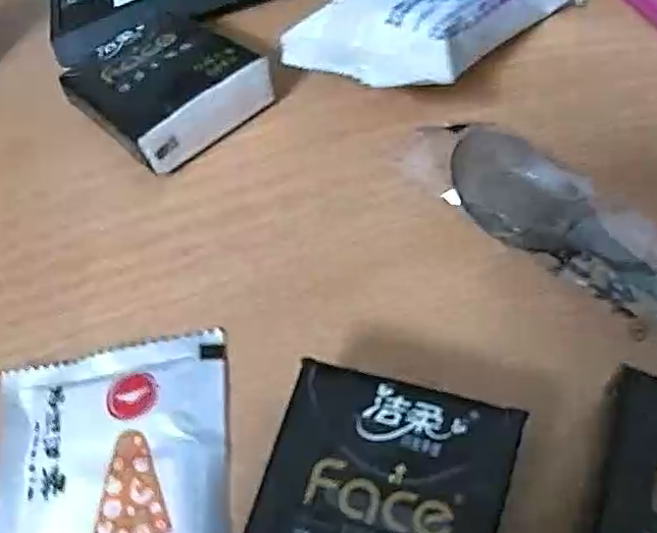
Question: how far behind the point at [352, 232], depth-wise, is the point at [587, 56]? In millimeters, please. Leave out the unit.
Answer: 35

Question: I want to know how far the white pouch near [424, 11] is from the camera. In millimeters, please. Leave out the unit.
Answer: 173

Question: If you stretched a string from the white pouch near [424, 11] straight to the white pizza-print sachet near [108, 465], how long would it be? In millimeters, please. Leave out the unit.
Answer: 151

Question: The point at [387, 396] closer than the white pizza-print sachet near [108, 465]?
Answer: Yes

Question: From this vantage point, how far off is the point at [512, 168]? In millimeters, please. Leave out the unit.
Answer: 156

